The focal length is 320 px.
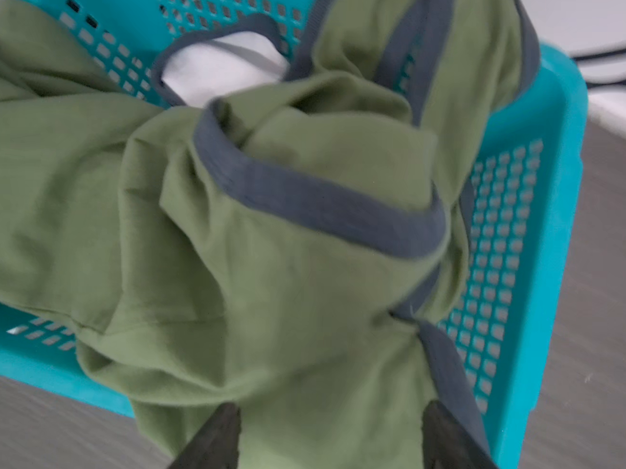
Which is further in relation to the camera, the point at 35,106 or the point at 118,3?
the point at 118,3

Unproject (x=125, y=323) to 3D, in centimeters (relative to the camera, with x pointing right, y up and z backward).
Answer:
(-8.2, -3.7, -14.4)

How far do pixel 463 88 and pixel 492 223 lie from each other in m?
0.100

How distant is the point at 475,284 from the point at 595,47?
24.5 centimetres

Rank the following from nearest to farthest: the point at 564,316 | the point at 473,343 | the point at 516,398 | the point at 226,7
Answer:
the point at 516,398, the point at 473,343, the point at 226,7, the point at 564,316

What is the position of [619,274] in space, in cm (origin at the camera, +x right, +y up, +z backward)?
(28.5, -3.5, -28.7)

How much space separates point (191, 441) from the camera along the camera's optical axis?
76 mm

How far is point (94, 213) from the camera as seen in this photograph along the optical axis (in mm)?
195

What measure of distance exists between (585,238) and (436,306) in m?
0.181

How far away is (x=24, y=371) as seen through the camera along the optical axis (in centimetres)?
18.0

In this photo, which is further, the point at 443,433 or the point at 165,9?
the point at 165,9

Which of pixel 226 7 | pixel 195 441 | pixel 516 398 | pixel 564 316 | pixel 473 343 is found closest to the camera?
pixel 195 441

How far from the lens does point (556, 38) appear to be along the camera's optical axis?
0.296 metres

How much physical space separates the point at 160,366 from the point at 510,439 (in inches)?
7.37

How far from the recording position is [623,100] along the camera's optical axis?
311mm

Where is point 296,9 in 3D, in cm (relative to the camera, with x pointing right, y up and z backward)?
(-1.1, 14.2, -22.1)

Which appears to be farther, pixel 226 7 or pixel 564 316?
pixel 564 316

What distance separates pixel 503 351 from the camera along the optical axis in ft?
0.625

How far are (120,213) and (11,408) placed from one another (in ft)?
0.811

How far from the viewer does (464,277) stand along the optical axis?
23.0cm

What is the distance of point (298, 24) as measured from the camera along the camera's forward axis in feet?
0.745

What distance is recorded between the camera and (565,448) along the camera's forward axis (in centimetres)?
26.7

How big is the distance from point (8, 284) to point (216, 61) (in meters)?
0.171
